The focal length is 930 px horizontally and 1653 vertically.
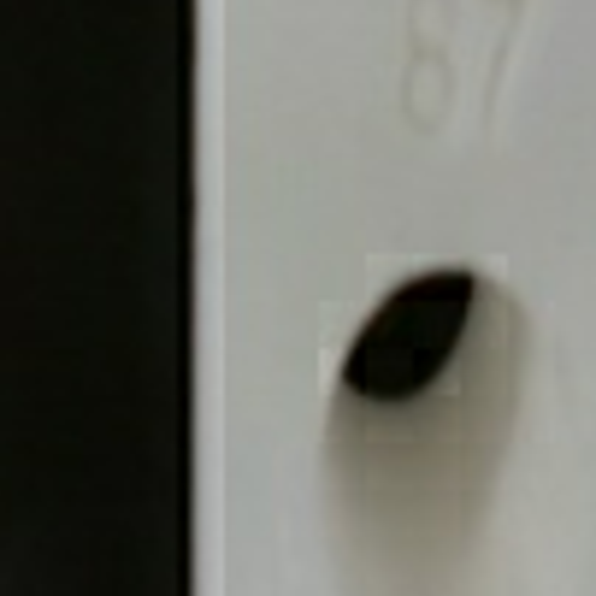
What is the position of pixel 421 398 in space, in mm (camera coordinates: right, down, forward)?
(11, 5, 85)

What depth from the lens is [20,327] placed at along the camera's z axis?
8.6 centimetres

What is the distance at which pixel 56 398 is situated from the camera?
0.087m

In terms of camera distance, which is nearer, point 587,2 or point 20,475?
point 587,2

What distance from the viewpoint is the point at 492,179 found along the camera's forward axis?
0.178ft

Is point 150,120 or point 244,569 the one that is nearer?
point 244,569

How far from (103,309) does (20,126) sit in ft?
0.039

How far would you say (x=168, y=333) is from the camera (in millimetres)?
86

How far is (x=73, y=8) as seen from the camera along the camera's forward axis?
81 mm

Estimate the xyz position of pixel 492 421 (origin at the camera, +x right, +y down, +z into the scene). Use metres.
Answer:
(0.015, 0.005, 0.073)

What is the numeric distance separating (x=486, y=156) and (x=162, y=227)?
0.038m

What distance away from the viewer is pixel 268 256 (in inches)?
2.15

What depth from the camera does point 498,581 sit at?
63 mm

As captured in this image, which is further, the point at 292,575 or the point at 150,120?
the point at 150,120

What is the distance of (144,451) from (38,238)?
0.015 metres

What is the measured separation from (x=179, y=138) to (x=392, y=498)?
0.088 feet

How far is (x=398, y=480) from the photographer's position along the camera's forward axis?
0.075 meters

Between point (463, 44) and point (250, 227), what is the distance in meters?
0.014

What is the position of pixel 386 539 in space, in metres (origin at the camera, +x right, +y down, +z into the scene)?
(0.006, 0.010, 0.068)

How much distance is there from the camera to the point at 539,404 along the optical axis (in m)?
0.061
